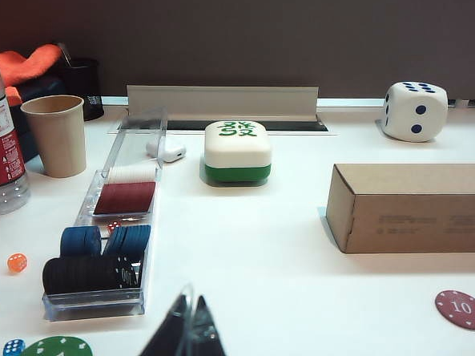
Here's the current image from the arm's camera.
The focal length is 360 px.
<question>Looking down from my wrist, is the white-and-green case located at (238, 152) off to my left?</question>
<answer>No.</answer>
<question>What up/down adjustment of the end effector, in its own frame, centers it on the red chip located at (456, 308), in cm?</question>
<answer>Down by 16.8 centimetres.</answer>
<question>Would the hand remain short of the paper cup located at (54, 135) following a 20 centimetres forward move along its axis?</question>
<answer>Yes.</answer>
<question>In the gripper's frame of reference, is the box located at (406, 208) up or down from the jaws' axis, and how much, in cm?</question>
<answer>Down by 12.0 centimetres.</answer>
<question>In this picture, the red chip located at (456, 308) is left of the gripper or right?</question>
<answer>Right.</answer>
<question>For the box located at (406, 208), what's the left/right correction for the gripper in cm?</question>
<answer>Right by 17.5 centimetres.</answer>
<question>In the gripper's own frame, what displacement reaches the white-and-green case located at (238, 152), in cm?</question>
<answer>Right by 2.2 centimetres / down by 12.4 centimetres / forward by 33.4 centimetres.</answer>
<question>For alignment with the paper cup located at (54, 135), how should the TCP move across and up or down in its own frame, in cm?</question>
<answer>Left by 20.7 centimetres / down by 10.9 centimetres.</answer>
